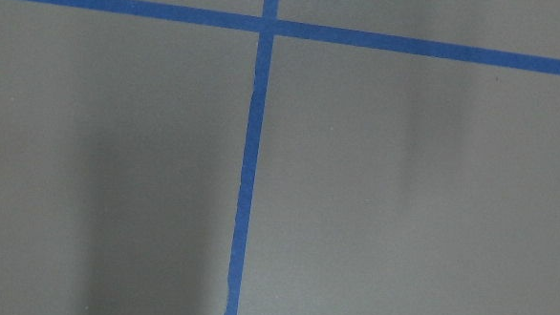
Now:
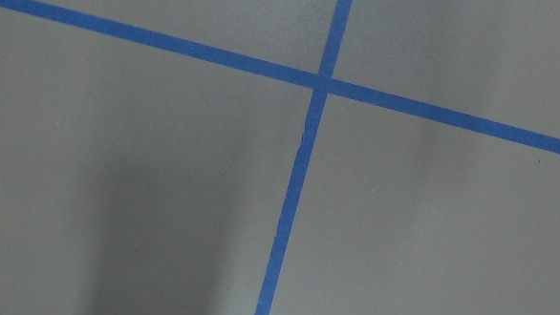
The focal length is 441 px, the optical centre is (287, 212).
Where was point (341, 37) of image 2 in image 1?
out of view
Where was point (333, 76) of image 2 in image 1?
[277, 17]
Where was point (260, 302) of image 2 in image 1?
[233, 252]
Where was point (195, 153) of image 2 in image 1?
[150, 111]
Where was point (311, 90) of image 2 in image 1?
[256, 33]
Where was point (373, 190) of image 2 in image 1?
[331, 128]
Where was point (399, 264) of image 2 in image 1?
[367, 199]
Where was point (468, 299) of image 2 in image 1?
[440, 226]
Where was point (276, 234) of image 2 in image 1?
[241, 183]
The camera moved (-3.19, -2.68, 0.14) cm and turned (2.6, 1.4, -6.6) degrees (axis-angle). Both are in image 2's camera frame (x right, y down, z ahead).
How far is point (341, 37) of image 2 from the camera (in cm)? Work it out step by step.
Same point in image 1: out of view, so can't triangulate
Depth ≈ 31.1 cm
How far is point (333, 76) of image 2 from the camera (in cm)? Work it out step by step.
Same point in image 1: (277, 17)
Lens distortion: small
Without the rotation = (277, 17) rotated by (-2.6, -1.4, 6.6) degrees = (287, 40)
Parallax in x = 287 - 333 = -46 px
Pixels from centre = 287 - 287 = 0 px
Depth = (focal length × move right - pixels from centre × move ahead) / parallax = (441 × (-3.19) - 0 × 0.14) / (-46) = (-1406.79 - 0) / (-46) = -1406.79 / (-46) = 30.6 cm
